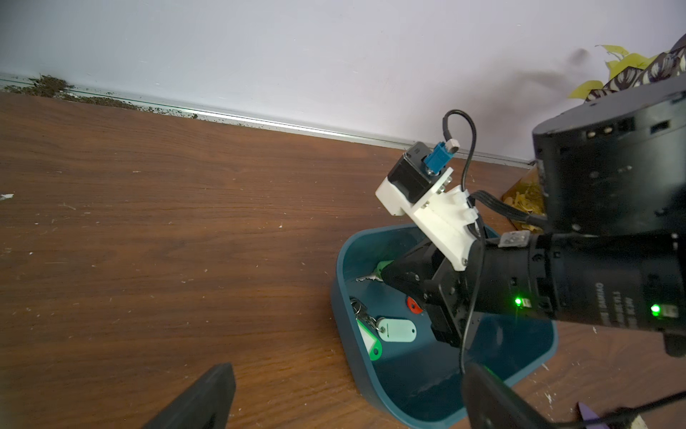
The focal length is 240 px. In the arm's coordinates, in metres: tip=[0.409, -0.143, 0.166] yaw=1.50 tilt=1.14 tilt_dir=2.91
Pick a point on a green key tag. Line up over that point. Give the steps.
Green key tag: pixel (396, 329)
Going straight down, the gripper lands at: (285, 400)
Error right in the image ≈ 0.114 m
Error up in the image ≈ 0.063 m
Image right, in the arm's axes = (cos(yaw), sin(yaw)) = (cos(1.50), sin(1.50)) = (0.071, 0.997)
Image up, in the arm's axes = (-sin(yaw), cos(yaw)) = (-0.997, 0.071)
Move = error right × image right + error up × image up = 0.114 × (0.071, 0.997) + 0.063 × (-0.997, 0.071) = (-0.055, 0.118) m
New position = tip + move = (0.409, -0.143) + (-0.055, 0.118) = (0.354, -0.025) m
Length of the move = √((-0.055)² + 0.118²) = 0.130 m
Already lined up (within 0.02 m)? 0.130 ≥ 0.02, so no
